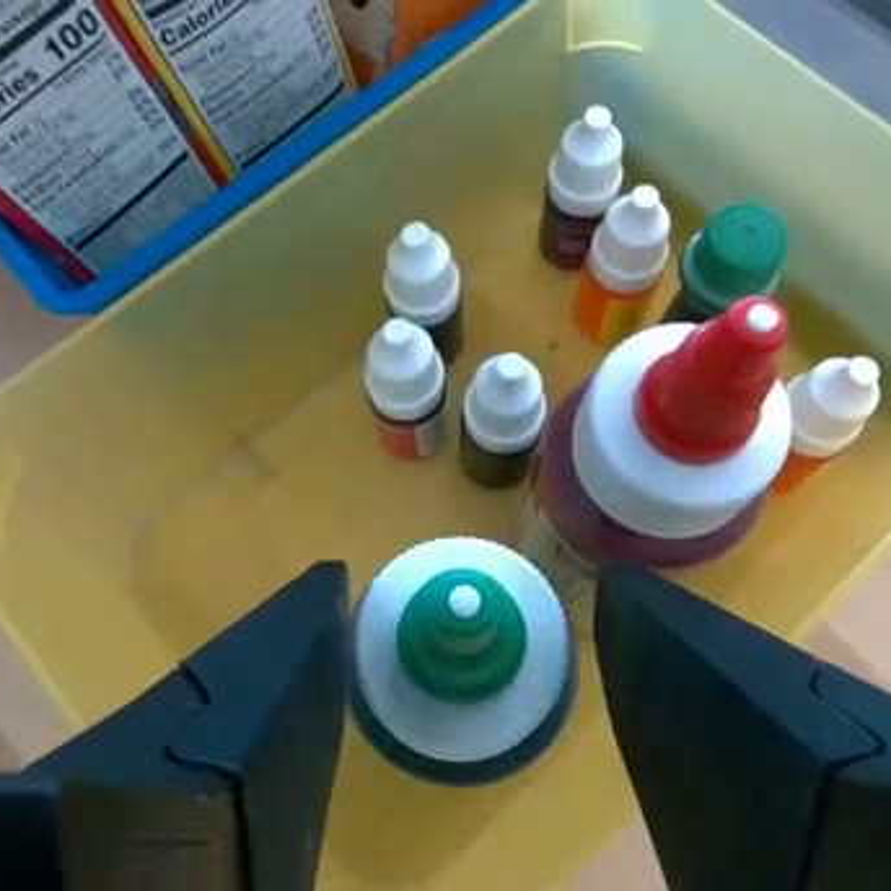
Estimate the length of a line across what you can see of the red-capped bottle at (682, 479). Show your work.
Real size ~ 3.2 cm
Endpoints: (609, 355), (723, 549)
Apparent size = sqrt((723 - 609)**2 + (549 - 355)**2) = 225 px
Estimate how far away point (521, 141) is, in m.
0.206
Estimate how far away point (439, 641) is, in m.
0.097
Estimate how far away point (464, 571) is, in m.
0.100
